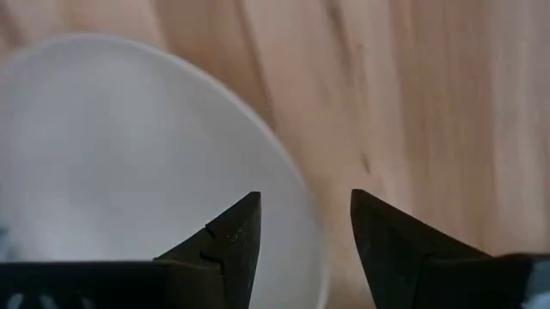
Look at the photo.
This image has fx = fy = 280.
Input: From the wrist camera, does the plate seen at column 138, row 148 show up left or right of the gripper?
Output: left
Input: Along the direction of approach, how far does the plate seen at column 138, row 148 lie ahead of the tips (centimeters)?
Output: 6.3 cm
